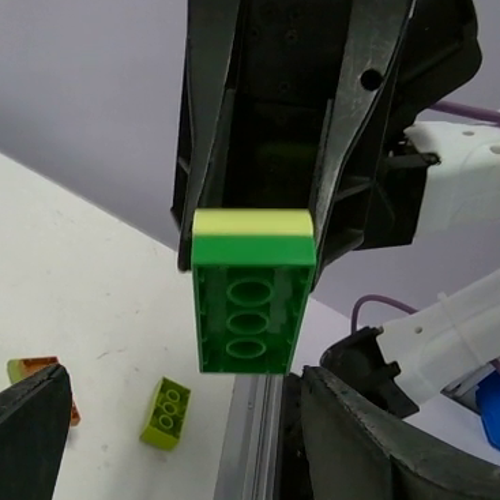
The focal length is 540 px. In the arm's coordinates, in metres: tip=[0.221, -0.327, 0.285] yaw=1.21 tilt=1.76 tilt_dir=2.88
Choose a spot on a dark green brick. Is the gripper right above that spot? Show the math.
Dark green brick: at (251, 301)
Spot straight below the gripper: below the image
Error right in the image ≈ 0.010 m
Error up in the image ≈ 0.016 m
Image right, in the arm's axes = (cos(yaw), sin(yaw)) = (cos(1.21), sin(1.21)) = (0.353, 0.936)
Image up, in the arm's axes = (-sin(yaw), cos(yaw)) = (-0.936, 0.353)
Move = error right × image right + error up × image up = 0.010 × (0.353, 0.936) + 0.016 × (-0.936, 0.353) = (-0.011, 0.015) m
New position = tip + move = (0.221, -0.327) + (-0.011, 0.015) = (0.210, -0.312) m
Distance to move = √((-0.011)² + 0.015²) = 0.019 m
Lined up (within 0.02 m)? 0.019 < 0.02, so yes
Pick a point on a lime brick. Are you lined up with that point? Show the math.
Lime brick: at (169, 412)
Spot straight below the gripper: below the image
Error right in the image ≈ 0.103 m
Error up in the image ≈ 0.227 m
Image right, in the arm's axes = (cos(yaw), sin(yaw)) = (cos(1.21), sin(1.21)) = (0.353, 0.936)
Image up, in the arm's axes = (-sin(yaw), cos(yaw)) = (-0.936, 0.353)
Move = error right × image right + error up × image up = 0.103 × (0.353, 0.936) + 0.227 × (-0.936, 0.353) = (-0.176, 0.177) m
New position = tip + move = (0.221, -0.327) + (-0.176, 0.177) = (0.045, -0.150) m
Distance to move = √((-0.176)² + 0.177²) = 0.250 m
Lined up (within 0.02 m)? 0.250 ≥ 0.02, so no
